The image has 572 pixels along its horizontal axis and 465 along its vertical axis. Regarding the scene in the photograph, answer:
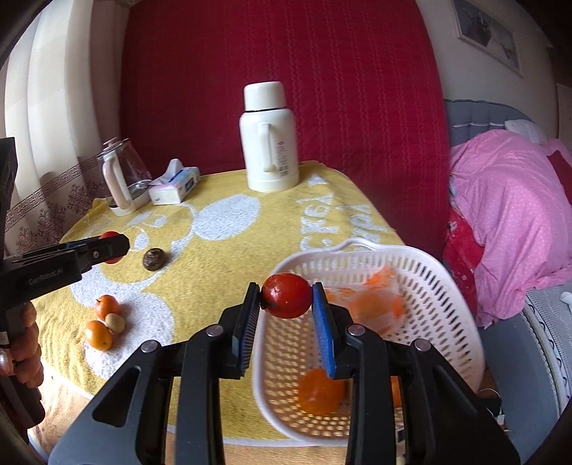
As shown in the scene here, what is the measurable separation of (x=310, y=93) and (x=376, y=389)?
3.431 ft

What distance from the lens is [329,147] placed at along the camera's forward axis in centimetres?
91.8

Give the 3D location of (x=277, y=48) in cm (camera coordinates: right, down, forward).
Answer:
(-2.5, -86.7, 75.4)

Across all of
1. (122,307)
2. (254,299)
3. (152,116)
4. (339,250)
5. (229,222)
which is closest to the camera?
(254,299)

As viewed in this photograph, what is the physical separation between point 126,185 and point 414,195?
1164 millimetres

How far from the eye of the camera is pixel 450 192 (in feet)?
3.229

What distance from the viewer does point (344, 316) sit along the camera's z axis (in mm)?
88

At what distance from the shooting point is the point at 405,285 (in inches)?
7.98

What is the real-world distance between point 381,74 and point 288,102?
19.07 inches

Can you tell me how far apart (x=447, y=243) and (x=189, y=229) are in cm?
125.3

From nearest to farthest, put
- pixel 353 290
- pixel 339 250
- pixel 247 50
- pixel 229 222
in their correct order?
pixel 353 290 → pixel 339 250 → pixel 229 222 → pixel 247 50

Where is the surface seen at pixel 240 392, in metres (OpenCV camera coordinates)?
(-0.039, 0.143, 0.160)

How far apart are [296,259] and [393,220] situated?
966mm

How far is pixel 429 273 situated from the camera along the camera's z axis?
0.179m

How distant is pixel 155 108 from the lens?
0.857 meters

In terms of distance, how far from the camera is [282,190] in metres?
0.489

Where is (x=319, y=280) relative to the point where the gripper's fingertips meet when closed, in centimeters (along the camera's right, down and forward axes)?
(3.4, 0.8, 8.2)

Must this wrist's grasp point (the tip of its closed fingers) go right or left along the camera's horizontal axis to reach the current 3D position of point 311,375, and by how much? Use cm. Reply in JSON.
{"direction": "right", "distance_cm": 2.1}

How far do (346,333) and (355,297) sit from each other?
0.107 meters

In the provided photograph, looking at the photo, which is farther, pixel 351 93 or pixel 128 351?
pixel 351 93

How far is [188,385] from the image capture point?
0.048m

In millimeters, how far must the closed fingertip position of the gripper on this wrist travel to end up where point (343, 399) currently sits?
106

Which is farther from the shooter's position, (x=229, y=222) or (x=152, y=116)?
(x=152, y=116)

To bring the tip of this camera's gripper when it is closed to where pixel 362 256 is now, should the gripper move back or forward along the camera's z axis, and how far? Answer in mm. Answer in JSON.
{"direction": "forward", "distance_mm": 75}

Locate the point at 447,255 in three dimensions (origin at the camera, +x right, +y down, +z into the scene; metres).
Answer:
(0.927, 0.116, 0.987)

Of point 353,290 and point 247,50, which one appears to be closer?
point 353,290

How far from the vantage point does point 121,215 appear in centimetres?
48.2
